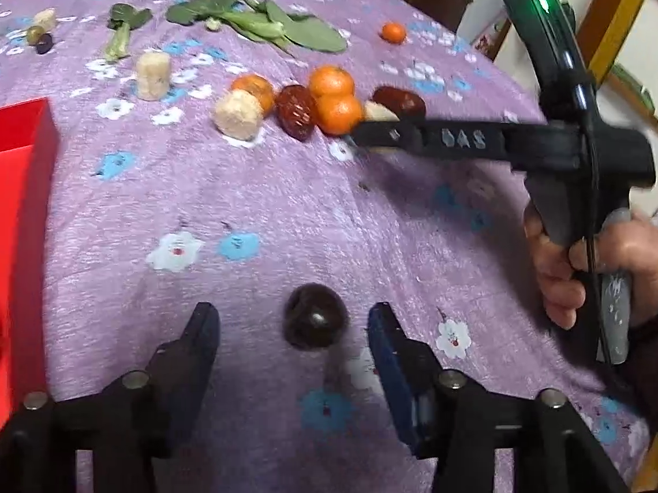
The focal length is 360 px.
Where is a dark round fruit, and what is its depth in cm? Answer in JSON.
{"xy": [316, 312], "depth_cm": 13.8}
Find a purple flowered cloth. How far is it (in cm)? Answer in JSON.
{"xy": [294, 479], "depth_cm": 10.8}
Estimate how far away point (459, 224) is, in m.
0.215
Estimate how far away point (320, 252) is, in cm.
18.0
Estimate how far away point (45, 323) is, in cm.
12.4
